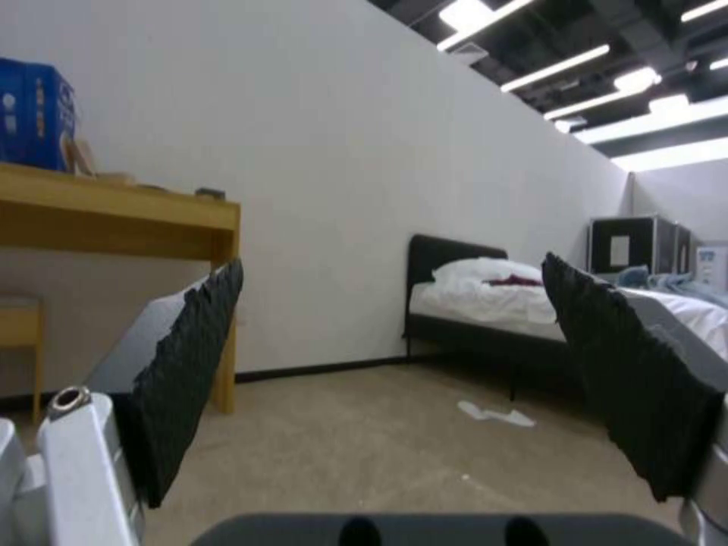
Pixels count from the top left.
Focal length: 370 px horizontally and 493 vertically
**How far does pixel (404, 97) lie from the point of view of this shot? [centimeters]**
It's 297.8 centimeters away.

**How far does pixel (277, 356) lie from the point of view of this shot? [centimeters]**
It's 239.6 centimeters away.

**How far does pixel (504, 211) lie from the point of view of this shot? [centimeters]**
It's 382.3 centimeters away.

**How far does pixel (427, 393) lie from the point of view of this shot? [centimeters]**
It's 229.9 centimeters away.

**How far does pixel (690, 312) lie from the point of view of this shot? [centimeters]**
It's 162.1 centimeters away.

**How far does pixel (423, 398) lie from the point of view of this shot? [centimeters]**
It's 223.1 centimeters away.

